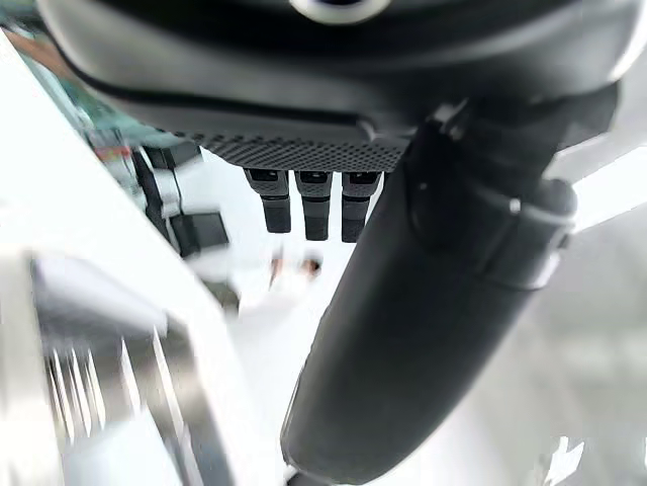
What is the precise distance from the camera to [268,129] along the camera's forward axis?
5.3 centimetres

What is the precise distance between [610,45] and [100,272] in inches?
11.79

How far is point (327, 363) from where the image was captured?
66mm

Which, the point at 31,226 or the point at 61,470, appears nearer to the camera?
the point at 61,470

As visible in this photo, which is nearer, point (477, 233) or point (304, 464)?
point (477, 233)

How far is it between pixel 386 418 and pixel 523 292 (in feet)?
0.128

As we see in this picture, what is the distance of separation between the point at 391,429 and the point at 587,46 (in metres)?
0.074

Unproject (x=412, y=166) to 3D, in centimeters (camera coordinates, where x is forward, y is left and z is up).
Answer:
(4.8, -1.2, 1.5)

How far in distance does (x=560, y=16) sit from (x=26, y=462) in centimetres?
19.4

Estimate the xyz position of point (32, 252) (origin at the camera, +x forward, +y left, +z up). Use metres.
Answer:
(0.163, 0.167, 0.003)

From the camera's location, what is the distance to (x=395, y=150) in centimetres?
6.9

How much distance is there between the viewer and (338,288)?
2.57 inches

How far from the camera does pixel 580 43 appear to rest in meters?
0.036

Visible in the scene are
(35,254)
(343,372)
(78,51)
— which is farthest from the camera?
(35,254)

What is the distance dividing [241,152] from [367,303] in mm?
55

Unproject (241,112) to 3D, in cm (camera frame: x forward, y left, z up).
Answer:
(4.8, 1.5, 2.3)

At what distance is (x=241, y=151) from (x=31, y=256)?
0.163m

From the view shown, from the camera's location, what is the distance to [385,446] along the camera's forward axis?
71 millimetres

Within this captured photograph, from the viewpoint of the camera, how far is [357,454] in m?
0.075

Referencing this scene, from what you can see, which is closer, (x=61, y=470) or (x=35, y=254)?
(x=61, y=470)

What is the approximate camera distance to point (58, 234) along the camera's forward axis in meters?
0.199

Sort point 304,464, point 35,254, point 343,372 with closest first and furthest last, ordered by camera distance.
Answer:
point 343,372 → point 304,464 → point 35,254

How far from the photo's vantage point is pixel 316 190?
141 mm
